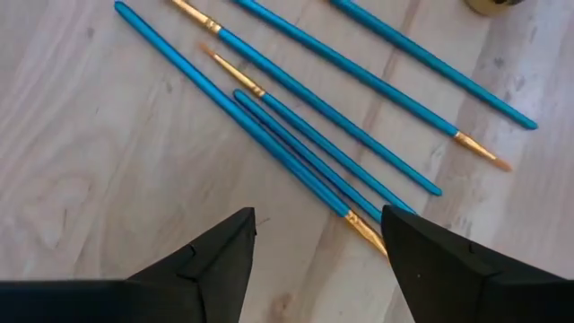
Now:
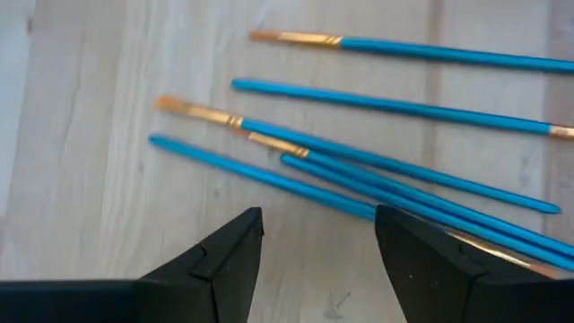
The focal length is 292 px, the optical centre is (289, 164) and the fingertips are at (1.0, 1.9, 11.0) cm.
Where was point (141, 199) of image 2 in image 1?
[79, 65]
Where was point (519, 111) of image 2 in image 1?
[442, 113]
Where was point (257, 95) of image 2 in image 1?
[239, 9]
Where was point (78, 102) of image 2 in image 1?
out of view
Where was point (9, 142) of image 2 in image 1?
out of view
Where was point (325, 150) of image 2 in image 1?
[287, 86]
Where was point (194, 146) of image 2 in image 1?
[159, 33]
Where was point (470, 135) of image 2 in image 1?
[403, 118]
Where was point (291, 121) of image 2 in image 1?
[265, 48]
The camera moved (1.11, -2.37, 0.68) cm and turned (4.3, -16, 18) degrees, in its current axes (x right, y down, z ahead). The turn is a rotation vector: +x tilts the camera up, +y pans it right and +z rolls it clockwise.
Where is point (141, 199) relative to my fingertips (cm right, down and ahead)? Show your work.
Same point in image 1: (79, 65)
Lens distortion: small
Corrected for the turn = (79, 65) rotated by (-4.3, 16, -18) degrees = (172, 148)
Parallax in y = 148 - 199 = -51 px
Pixels from centre = 148 - 164 = -16 px
Depth = (focal length * move down - pixels from centre * move ahead) / parallax = (292 * (-2.37) - (-16) * 0.68) / (-51) = (-692.04 - (-10.88)) / (-51) = -681.16 / (-51) = 13.4 cm
Right of the camera = (x - centre x) * depth / focal length = (141 - 289) * 13.4 / 292 = -6.8 cm
Down from the camera = (y - centre y) * depth / focal length = (199 - 164) * 13.4 / 292 = 1.6 cm
Offset = (right, down, depth) - fingertips = (-6.8, 1.6, 13.4) - (1.0, 1.9, 11.0) = (-7.8, -0.3, 2.4) cm
Would the fingertips close on that exact spot? no
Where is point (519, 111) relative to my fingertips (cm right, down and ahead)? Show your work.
Same point in image 1: (442, 113)
Lens distortion: small
Corrected for the turn = (442, 113) rotated by (-4.3, 16, -18) degrees = (535, 60)
Parallax in y = 60 - 111 = -51 px
Pixels from centre = 60 - 164 = -104 px
Depth = (focal length * move down - pixels from centre * move ahead) / parallax = (292 * (-2.37) - (-104) * 0.68) / (-51) = (-692.04 - (-70.72)) / (-51) = -621.32 / (-51) = 12.2 cm
Right of the camera ~ 9.8 cm
Down from the camera ~ -2.3 cm
Offset = (right, down, depth) - fingertips = (9.8, -2.3, 12.2) - (1.0, 1.9, 11.0) = (8.8, -4.2, 1.2) cm
Would the fingertips close on that exact spot? no
